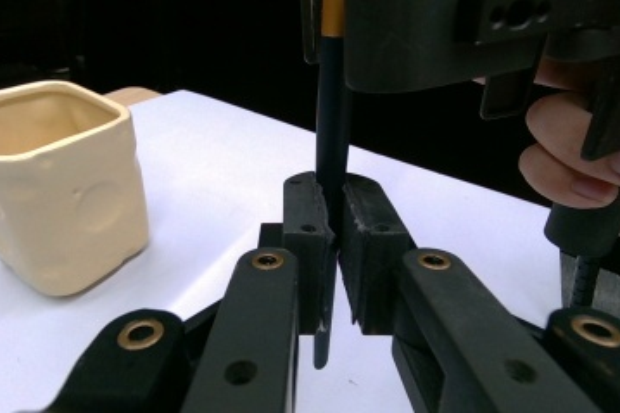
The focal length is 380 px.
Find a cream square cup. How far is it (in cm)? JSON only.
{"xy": [50, 159], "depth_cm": 18.6}
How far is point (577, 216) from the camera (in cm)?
15.0
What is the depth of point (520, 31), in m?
0.071
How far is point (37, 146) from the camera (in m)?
0.253
